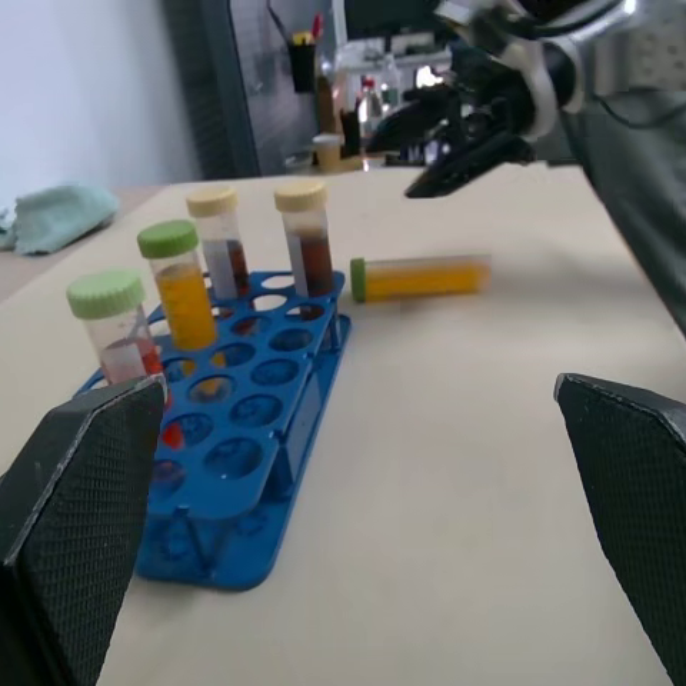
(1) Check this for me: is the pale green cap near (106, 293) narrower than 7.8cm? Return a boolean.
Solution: True
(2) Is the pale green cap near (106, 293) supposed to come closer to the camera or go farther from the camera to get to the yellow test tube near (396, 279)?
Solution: Farther.
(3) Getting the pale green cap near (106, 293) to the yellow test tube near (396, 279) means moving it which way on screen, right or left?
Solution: Right.
